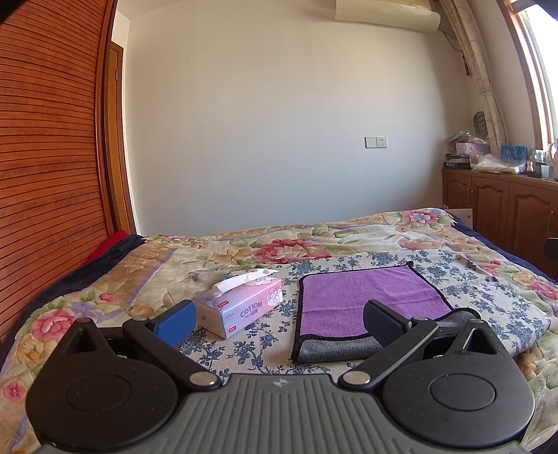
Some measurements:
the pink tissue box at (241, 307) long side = 16 cm
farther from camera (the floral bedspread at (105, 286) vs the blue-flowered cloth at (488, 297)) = the floral bedspread
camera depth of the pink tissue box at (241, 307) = 42 cm
